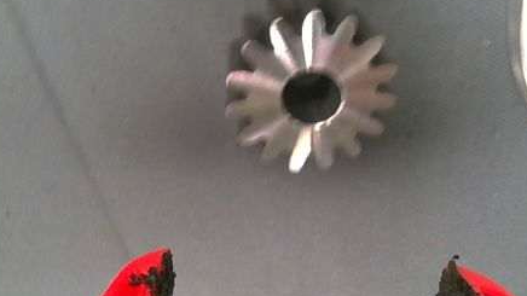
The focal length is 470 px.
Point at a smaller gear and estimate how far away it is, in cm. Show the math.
Pixel: (311, 92)
Edge pixels: (279, 18), (338, 149)
Apparent size = √((338 - 279)² + (149 - 18)²) = 144 px
Physical size ≈ 3.9 cm
Distance = focal length × physical size / apparent size = 470 × 3.9 / 144 = 12.7 cm
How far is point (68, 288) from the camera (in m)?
0.188
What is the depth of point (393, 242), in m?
0.182
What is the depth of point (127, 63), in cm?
13.8
